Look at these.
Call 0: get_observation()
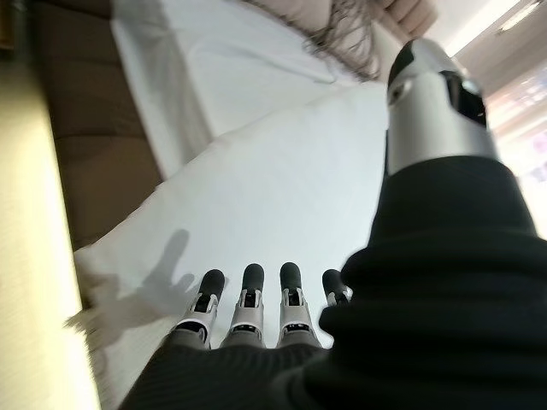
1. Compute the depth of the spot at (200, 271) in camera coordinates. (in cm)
29.5 centimetres
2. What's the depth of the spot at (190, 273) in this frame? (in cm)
29.7 centimetres
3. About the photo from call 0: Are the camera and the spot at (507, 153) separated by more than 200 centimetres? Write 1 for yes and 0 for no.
1
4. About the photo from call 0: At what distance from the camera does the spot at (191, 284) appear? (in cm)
29.5 centimetres
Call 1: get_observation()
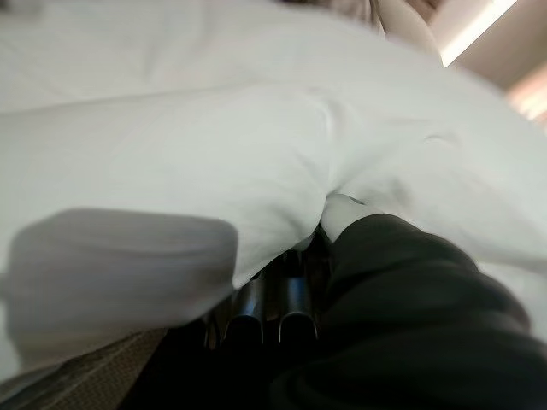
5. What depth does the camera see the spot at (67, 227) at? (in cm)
9.2 centimetres
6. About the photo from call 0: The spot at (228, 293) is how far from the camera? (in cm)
28.4 centimetres
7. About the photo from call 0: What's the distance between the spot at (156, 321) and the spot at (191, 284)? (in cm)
7.1 centimetres
